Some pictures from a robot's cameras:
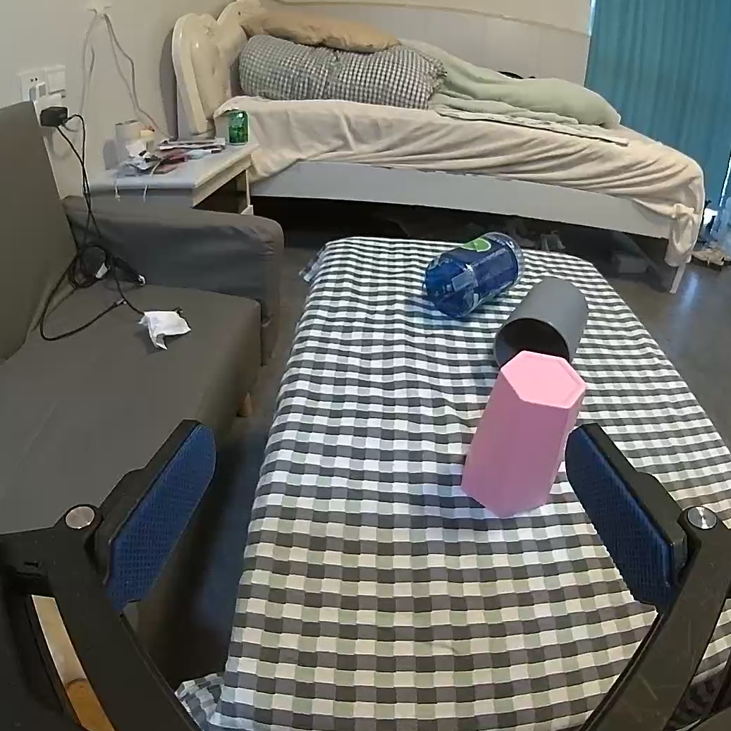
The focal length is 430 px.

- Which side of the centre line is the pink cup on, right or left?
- Right
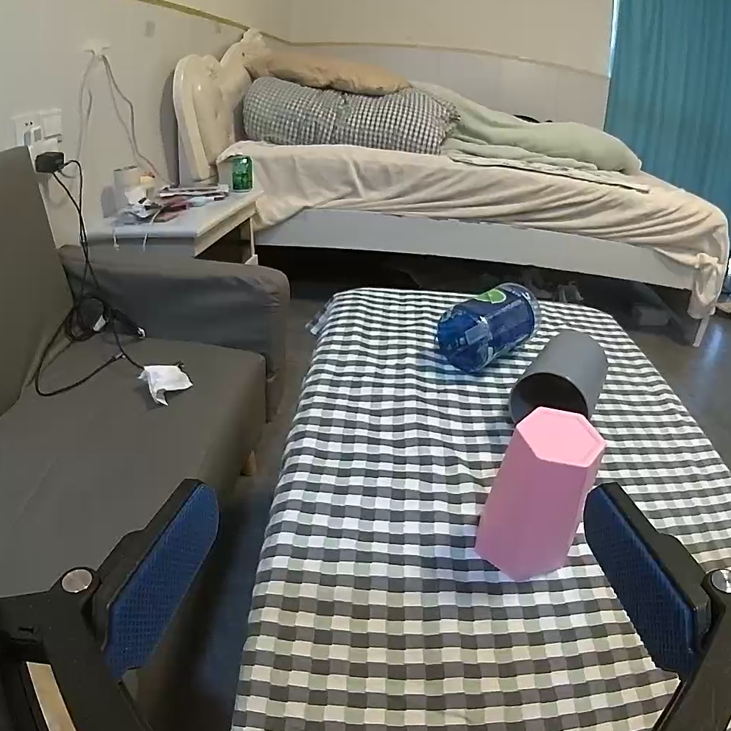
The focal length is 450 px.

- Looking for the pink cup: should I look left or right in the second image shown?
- Right
